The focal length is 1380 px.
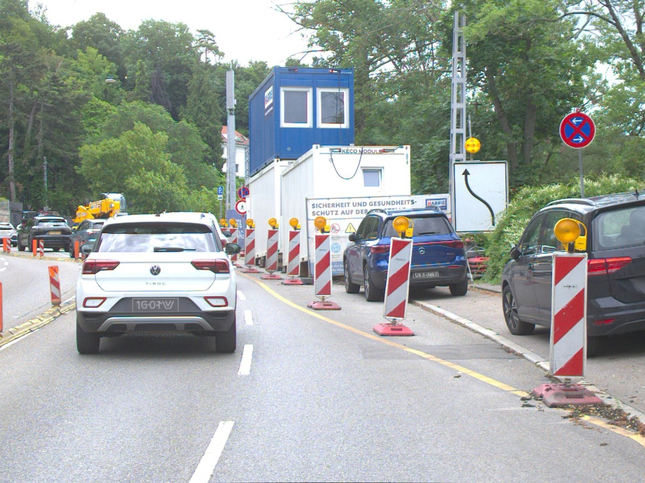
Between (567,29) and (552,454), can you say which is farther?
(567,29)

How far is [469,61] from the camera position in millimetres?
36520

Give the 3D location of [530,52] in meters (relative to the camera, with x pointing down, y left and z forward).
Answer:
(-5.16, -5.70, 37.82)

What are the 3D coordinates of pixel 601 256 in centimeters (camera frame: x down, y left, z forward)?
(12, -234, 1157)

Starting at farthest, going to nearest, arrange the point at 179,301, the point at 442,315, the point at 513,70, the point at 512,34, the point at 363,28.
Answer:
the point at 363,28 → the point at 513,70 → the point at 512,34 → the point at 442,315 → the point at 179,301

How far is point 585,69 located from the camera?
39.7 metres

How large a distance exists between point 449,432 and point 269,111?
118 feet

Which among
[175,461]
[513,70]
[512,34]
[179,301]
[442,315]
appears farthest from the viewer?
[513,70]

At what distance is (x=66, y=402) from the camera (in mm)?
11388

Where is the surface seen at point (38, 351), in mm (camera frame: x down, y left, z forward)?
(1242, 3226, 15720)

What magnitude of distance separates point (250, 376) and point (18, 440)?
4032 millimetres

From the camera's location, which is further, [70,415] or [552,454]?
[70,415]

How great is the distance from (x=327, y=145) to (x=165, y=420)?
24.0 meters

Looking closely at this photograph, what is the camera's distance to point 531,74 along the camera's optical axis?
38053 millimetres

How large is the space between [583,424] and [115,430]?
350 centimetres

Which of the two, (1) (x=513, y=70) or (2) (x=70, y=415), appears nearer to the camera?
(2) (x=70, y=415)

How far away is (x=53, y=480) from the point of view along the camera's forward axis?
8172mm

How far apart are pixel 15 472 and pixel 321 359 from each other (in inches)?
260

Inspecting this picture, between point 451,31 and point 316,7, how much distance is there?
26.8ft

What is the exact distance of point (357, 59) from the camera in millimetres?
46700

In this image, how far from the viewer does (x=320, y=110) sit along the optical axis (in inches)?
1642

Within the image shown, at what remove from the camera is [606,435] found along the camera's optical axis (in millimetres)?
9909

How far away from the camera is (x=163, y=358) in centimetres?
1517
